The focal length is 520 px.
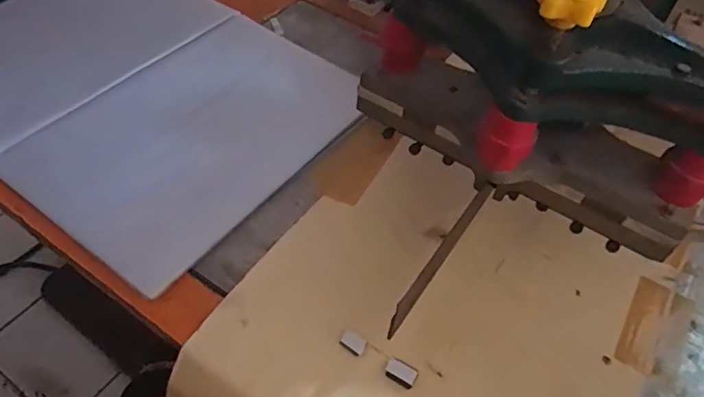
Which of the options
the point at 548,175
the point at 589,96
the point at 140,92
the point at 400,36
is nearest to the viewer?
the point at 589,96

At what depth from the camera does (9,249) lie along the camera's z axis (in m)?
1.439

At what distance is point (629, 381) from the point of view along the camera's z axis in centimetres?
40.5

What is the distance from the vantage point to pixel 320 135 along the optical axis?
555mm

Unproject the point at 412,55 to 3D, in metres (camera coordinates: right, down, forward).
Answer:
(0.049, -0.116, 0.426)

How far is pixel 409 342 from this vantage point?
1.335 ft

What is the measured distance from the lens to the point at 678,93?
312 mm

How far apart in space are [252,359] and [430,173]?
0.809 feet

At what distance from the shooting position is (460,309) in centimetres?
42.8

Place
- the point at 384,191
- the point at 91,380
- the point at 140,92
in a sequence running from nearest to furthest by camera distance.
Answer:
1. the point at 384,191
2. the point at 140,92
3. the point at 91,380

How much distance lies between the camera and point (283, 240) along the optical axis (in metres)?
0.467

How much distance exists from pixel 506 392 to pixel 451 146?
0.193m

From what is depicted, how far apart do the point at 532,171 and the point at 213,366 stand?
27.6cm

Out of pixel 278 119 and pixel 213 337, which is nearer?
pixel 213 337

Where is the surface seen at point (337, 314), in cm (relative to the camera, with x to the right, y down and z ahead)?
(-1.2, 9.3, 42.2)

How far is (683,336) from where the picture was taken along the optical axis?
435 mm

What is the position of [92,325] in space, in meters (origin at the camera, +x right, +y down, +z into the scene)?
(-0.622, 0.303, 1.256)

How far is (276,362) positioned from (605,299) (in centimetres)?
28.1

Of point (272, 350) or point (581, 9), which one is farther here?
point (272, 350)

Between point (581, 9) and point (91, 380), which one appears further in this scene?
point (91, 380)

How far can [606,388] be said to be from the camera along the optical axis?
400 mm

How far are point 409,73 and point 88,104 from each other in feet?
1.145

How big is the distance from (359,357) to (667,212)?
240 mm
